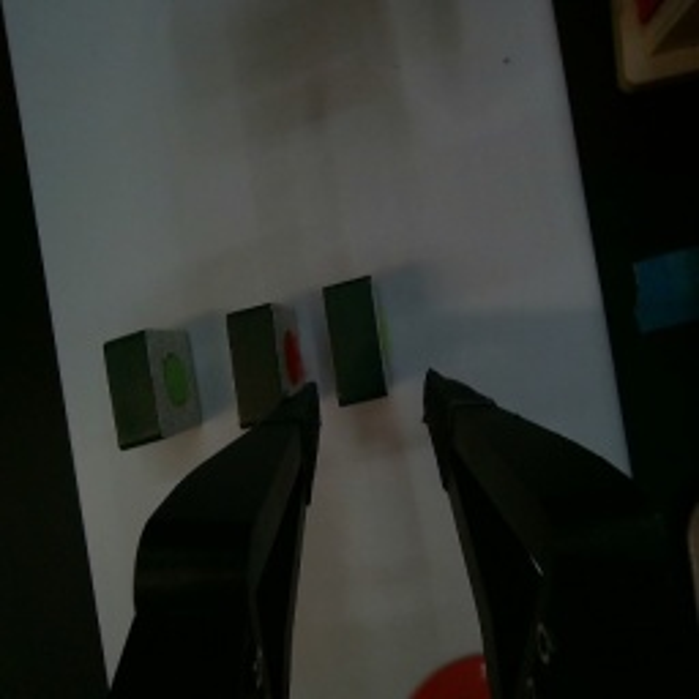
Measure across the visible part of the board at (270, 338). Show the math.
True size: about 27.0 cm
Opposite edges: (60, 371), (599, 288)
Apparent size = sqrt((599 - 60)^2 + (371 - 288)^2) = 545 px
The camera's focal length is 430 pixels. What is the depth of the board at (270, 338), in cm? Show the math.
Depth = focal length * true size / apparent size = 430 * 27.0 / 545 = 21.3 cm
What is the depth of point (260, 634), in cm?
7.9
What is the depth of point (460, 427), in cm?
11.0
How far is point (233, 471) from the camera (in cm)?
9.0
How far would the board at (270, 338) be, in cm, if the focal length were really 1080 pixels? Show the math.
Depth = focal length * true size / apparent size = 1080 * 27.0 / 545 = 53.5 cm
